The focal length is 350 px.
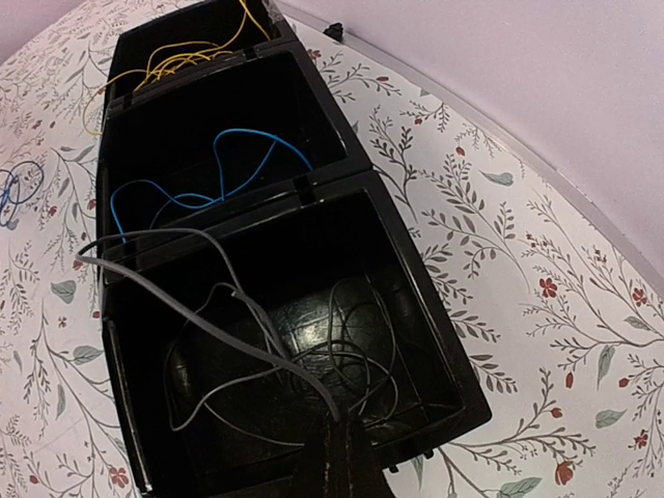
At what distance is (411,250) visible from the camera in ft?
0.470

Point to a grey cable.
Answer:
(213, 329)

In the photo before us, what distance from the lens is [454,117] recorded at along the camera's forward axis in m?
0.277

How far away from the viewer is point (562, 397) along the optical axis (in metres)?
0.182

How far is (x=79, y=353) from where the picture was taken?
0.206m

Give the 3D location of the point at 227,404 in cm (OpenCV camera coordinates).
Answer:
(-6.3, 9.3, 19.0)

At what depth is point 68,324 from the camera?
0.215m

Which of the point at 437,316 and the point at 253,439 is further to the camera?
the point at 253,439

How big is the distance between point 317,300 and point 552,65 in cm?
24.5

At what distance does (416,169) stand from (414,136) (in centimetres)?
3.4

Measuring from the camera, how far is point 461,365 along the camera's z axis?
0.404 feet

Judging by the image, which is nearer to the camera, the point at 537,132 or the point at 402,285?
the point at 402,285

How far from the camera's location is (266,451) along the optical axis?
178 mm

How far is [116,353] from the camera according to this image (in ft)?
0.534

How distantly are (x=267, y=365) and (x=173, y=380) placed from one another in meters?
0.062

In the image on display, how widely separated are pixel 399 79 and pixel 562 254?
208 mm

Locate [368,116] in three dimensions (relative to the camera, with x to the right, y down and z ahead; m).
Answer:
(0.029, -0.108, 0.279)

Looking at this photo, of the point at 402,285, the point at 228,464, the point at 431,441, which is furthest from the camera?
the point at 228,464
